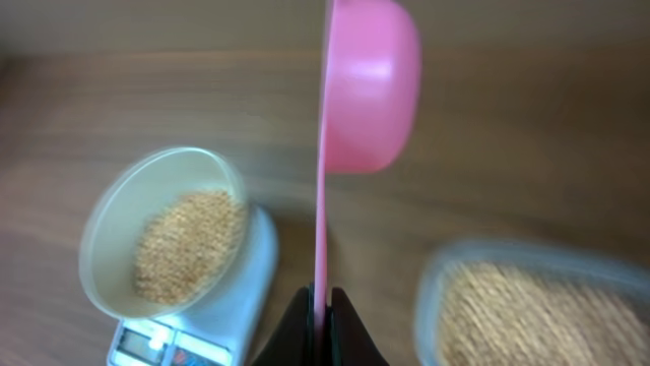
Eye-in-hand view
How far apart are the surface at (443, 228) and the surface at (381, 248) in real space, point to point?
[1] 3.7 centimeters
[2] 6.6 centimeters
=> 2
How far apart are the surface at (472, 53) and the surface at (78, 195) in real space, point to point?
[1] 20.0 centimeters
[2] 11.5 centimeters
[3] 34.9 centimeters
[4] 60.9 centimeters
=> 4
How far apart are the surface at (441, 227) and the surface at (135, 87) in real space, point to point?
[1] 57.2 centimeters
[2] 26.6 centimeters
=> 1
Say which is more distant from the camera: the surface at (441, 227) or the surface at (587, 264).
[1] the surface at (587, 264)
[2] the surface at (441, 227)
=> 2
Tell me which of the surface at (78, 195) and the surface at (443, 228) is more distant from the lens.
[1] the surface at (443, 228)
[2] the surface at (78, 195)
=> 2
Need depth of the surface at (381, 248) from the camera.
[1] 19.1 centimeters
[2] 34.4 centimeters
[3] 62.0 centimeters
=> 2
The surface at (472, 53) is how far from the camera?
[1] 42.5 centimeters
[2] 78.6 centimeters
=> 1
is the camera less than 26 centimeters away from the surface at (135, 87)
[1] Yes
[2] No
=> 2
